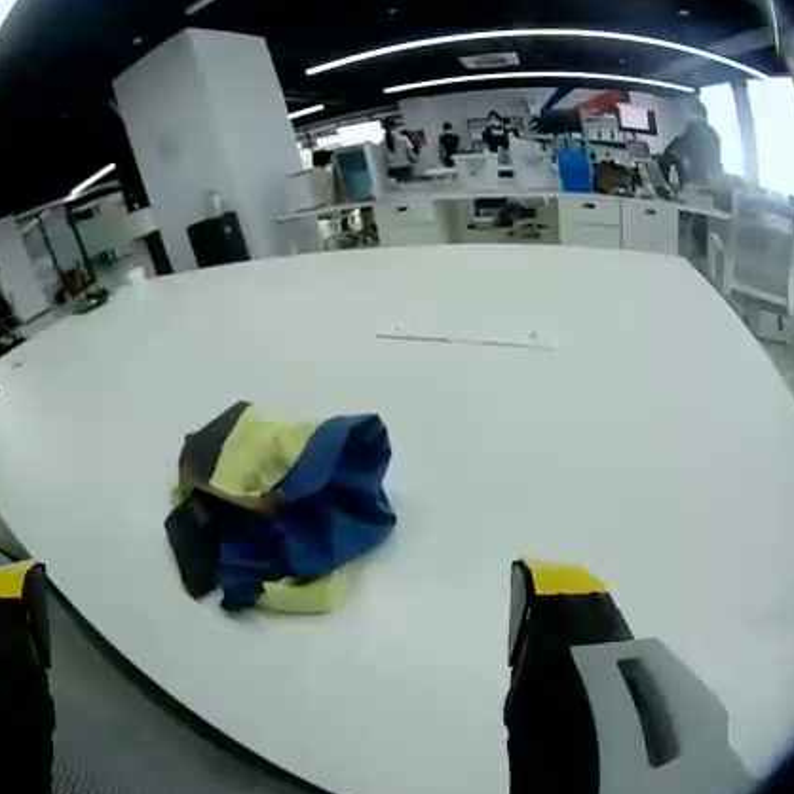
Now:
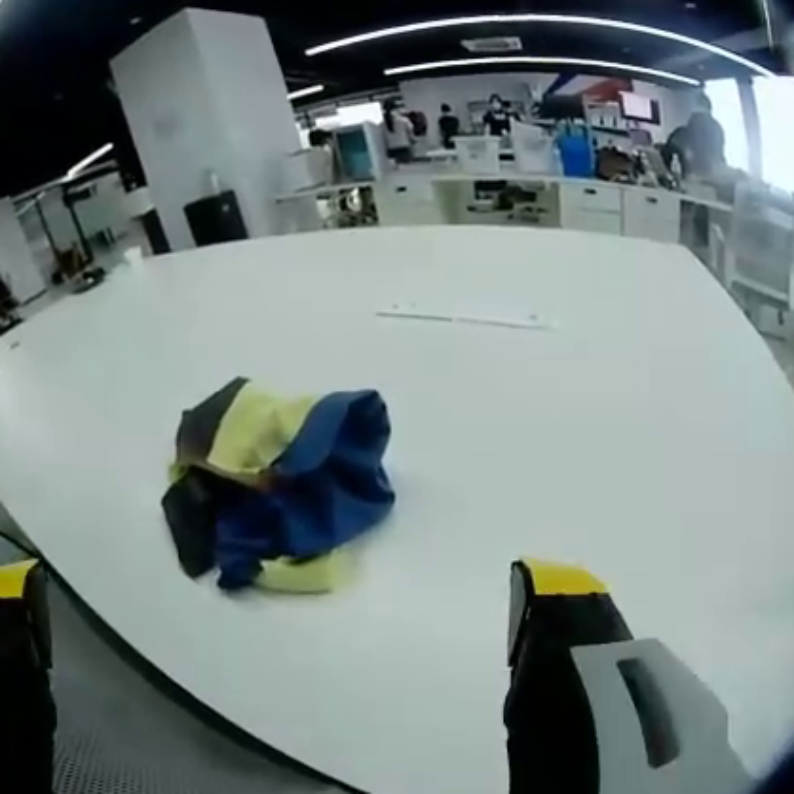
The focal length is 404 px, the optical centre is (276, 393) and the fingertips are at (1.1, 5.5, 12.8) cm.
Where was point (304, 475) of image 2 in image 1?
[305, 499]
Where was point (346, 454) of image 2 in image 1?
[347, 478]
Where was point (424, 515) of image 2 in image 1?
[424, 536]
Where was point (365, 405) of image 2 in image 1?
[366, 429]
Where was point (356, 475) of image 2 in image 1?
[356, 498]
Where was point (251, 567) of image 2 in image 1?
[253, 588]
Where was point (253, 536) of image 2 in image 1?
[255, 558]
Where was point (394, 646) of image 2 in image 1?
[393, 665]
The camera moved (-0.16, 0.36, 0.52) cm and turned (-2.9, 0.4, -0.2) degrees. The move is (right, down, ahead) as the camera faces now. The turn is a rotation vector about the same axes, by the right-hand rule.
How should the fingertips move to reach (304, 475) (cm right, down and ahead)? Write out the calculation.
Same point in image 1: (305, 499)
Lens distortion: small
Corrected for the turn = (305, 499) rotated by (2.9, -0.4, 0.2) degrees = (302, 477)
Parallax in x = 302 - 304 = -2 px, too small to triangulate
Depth: about 29.3 cm
Right of the camera: about 2.0 cm
Down from the camera: about 6.1 cm
Offset = (right, down, depth) - fingertips = (2.0, 6.1, 29.3) - (1.1, 5.5, 12.8) = (0.9, 0.6, 16.5) cm
Between the fingers? no
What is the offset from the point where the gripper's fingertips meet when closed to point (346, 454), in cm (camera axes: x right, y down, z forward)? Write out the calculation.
Same point in image 1: (347, 478)
Lens distortion: small
Corrected for the turn = (347, 478) rotated by (2.9, -0.4, 0.2) degrees = (343, 457)
Parallax in x = 343 - 346 = -3 px, too small to triangulate
Depth: about 30.7 cm
Right of the camera: about 5.4 cm
Down from the camera: about 4.8 cm
Offset = (right, down, depth) - fingertips = (5.4, 4.8, 30.7) - (1.1, 5.5, 12.8) = (4.3, -0.7, 17.9) cm
Between the fingers? no
